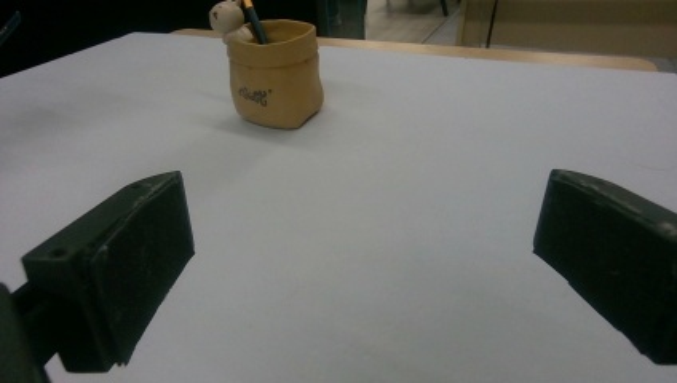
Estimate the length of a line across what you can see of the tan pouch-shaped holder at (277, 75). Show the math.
Physical span ≈ 7.7 cm
Edges: (231, 79), (318, 70)
Apparent span = √((318 − 231)² + (79 − 70)²) = 87 px
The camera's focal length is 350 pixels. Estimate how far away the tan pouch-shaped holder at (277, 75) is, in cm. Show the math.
Distance = focal length × physical span / apparent span = 350 × 7.7 / 87 = 31.0 cm
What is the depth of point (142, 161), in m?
0.297
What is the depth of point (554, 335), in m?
0.152
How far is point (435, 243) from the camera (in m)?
0.200
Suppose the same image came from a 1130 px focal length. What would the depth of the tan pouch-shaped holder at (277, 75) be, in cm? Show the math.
Distance = focal length × physical span / apparent span = 1130 × 7.7 / 87 = 100.0 cm
